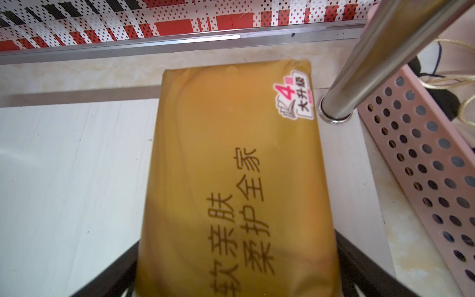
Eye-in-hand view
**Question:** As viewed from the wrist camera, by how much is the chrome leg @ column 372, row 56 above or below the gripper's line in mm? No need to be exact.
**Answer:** up: 88

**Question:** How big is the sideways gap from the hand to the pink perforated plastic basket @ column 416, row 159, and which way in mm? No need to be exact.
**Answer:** right: 171

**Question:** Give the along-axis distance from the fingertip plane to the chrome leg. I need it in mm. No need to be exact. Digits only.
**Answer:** 43

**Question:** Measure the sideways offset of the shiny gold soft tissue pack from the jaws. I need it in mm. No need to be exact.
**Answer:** left: 3

